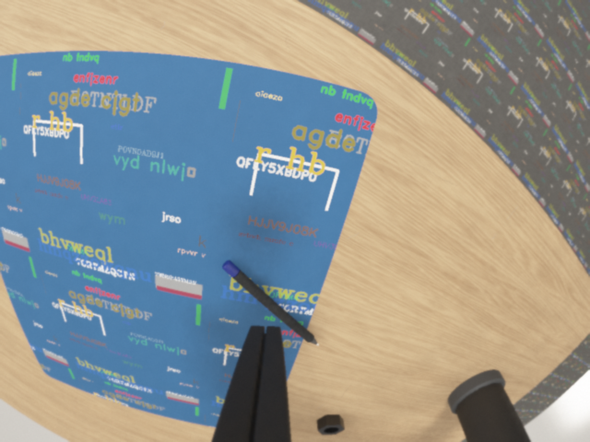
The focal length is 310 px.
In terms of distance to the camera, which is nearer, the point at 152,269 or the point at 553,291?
the point at 152,269

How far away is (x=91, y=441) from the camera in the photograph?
43.4 centimetres

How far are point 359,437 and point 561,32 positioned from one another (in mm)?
1677

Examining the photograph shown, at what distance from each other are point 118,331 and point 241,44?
289mm

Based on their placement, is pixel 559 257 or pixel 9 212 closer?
pixel 9 212

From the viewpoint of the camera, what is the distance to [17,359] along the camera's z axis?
1.020 ft

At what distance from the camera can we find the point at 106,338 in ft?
0.893

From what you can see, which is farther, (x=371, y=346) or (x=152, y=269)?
(x=371, y=346)

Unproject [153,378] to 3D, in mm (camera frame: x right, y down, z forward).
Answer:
(-168, 188, 302)

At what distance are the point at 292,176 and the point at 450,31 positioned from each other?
3.583ft

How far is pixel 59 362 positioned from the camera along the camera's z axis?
0.300 meters

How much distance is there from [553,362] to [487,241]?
37.5 centimetres

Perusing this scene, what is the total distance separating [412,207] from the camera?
216 mm

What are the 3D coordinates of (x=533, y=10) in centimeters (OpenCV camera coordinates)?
(100.4, -88.7, 78.2)

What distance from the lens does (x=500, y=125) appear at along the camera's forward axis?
101.5 cm

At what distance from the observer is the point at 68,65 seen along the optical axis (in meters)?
0.158

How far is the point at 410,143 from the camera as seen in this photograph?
19.5cm
